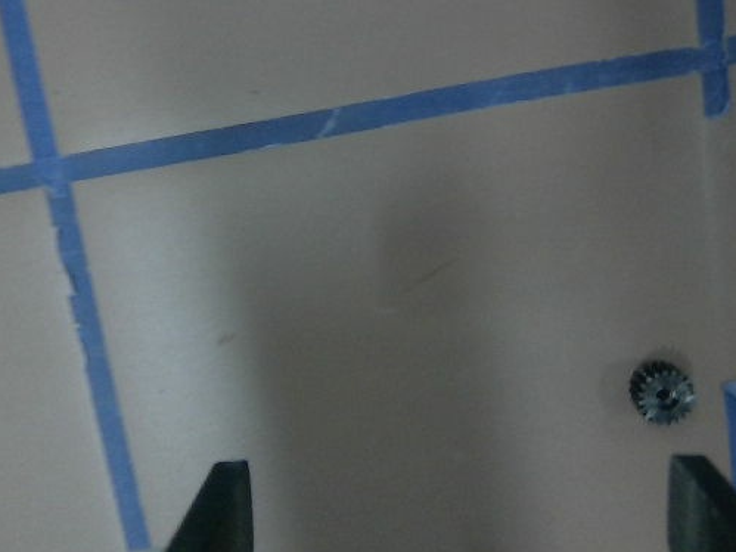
Question: Is the small toothed gear to the gripper's left or to its right?
Answer: right

Question: If the end effector travels 240 mm straight along where it's pointed, does it stop short of the small toothed gear?
Answer: No.

